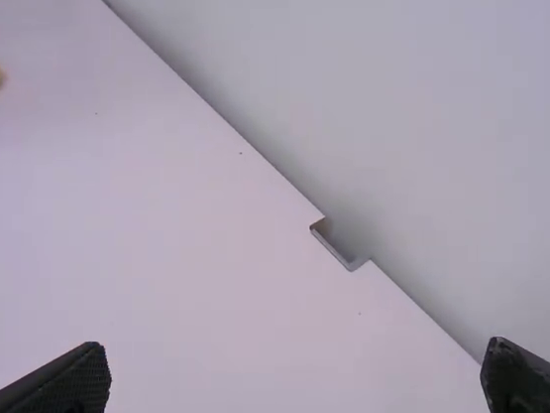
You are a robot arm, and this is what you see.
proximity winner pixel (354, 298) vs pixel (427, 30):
pixel (427, 30)
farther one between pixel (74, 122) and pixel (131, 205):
pixel (74, 122)
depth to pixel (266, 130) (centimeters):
49
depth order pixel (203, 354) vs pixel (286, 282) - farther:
pixel (286, 282)
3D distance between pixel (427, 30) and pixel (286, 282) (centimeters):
24
